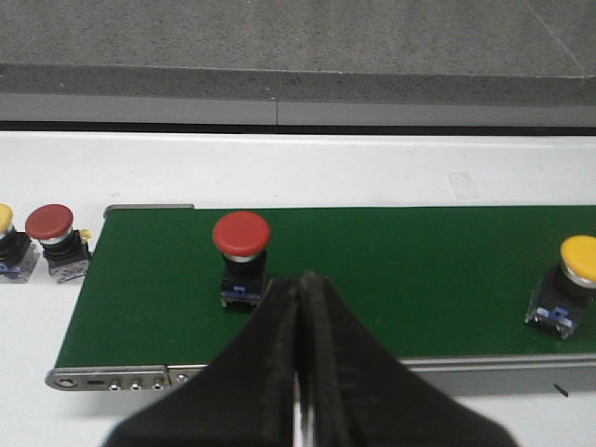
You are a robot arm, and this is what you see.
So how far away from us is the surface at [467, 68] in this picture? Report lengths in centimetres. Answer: 55.4 cm.
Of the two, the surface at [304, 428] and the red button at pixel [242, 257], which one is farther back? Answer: The farther one is the red button at pixel [242, 257].
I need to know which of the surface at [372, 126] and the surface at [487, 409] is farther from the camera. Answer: The surface at [372, 126] is further.
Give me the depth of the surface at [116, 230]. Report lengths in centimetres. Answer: About 39.4 cm from the camera.
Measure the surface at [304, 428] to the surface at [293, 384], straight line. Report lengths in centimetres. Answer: Approximately 2.2 cm.
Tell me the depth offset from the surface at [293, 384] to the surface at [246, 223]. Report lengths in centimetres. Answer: 24.1 cm, approximately.
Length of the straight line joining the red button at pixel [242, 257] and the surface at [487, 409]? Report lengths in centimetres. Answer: Looks like 23.4 cm.
